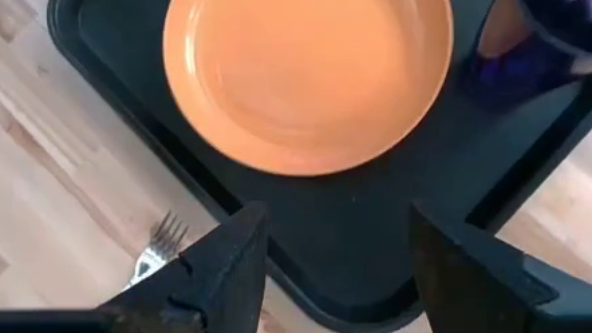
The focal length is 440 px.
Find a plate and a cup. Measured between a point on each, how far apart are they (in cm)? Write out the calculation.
Plate: at (307, 36), depth ≈ 40.4 cm
Cup: at (573, 11), depth ≈ 29.2 cm
Gap across the image ≈ 17.9 cm
Depth gap = 40.4 - 29.2 = 11.2 cm
Straight-line distance = sqrt(gap across the image^2 + depth gap^2) = sqrt(17.9^2 + 11.2^2) = 21.1 cm
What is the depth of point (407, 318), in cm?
33.5
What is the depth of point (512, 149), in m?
0.372
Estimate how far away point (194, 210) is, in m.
0.389
